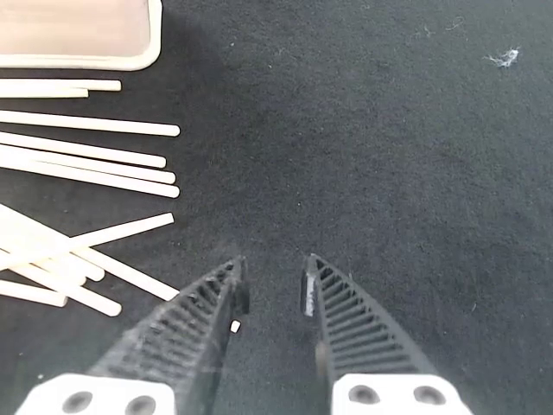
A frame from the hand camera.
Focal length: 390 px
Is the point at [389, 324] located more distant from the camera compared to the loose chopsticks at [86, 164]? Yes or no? No
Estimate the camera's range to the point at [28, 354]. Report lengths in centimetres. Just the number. 17.4
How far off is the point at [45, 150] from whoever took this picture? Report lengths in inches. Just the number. 8.2
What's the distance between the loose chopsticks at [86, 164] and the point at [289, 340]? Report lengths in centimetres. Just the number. 13.7
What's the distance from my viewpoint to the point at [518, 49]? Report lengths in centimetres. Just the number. 26.8
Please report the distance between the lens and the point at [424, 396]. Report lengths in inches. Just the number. 3.1
